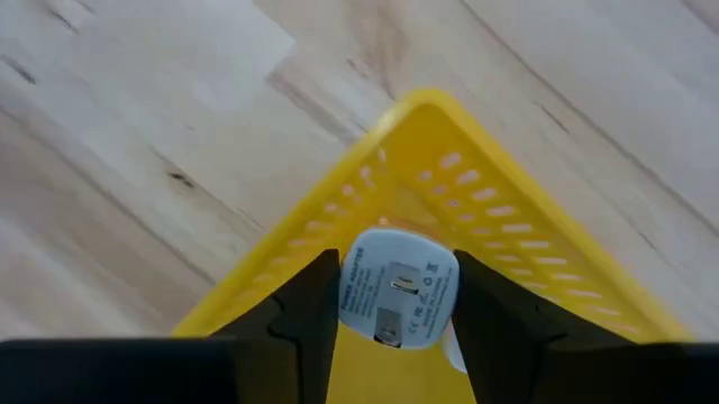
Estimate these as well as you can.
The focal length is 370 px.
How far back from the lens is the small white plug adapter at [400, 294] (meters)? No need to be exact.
Looks like 0.09 meters.

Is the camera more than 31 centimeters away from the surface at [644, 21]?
nope

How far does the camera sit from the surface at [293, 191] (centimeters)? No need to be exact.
Close to 15 centimeters.

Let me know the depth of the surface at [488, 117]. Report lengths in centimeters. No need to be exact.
It's about 15 centimeters away.

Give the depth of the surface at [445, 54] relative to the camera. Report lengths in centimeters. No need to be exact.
Looks like 15 centimeters.

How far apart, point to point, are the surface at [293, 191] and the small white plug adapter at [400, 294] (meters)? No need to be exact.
Around 0.07 meters, point to point.

